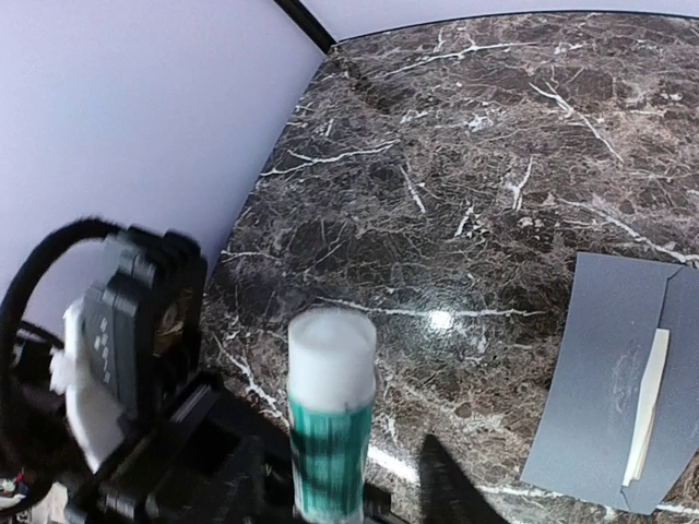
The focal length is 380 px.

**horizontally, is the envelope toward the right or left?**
right

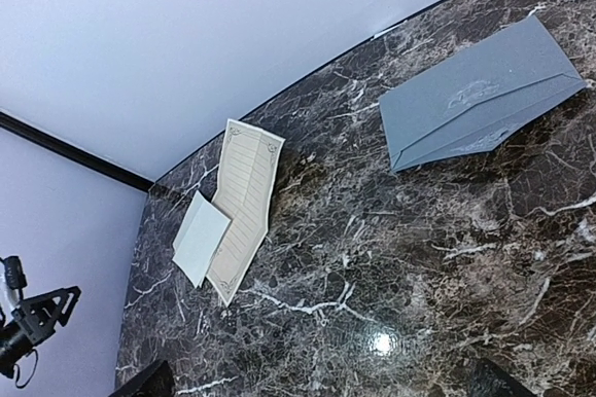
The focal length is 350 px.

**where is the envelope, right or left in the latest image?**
right

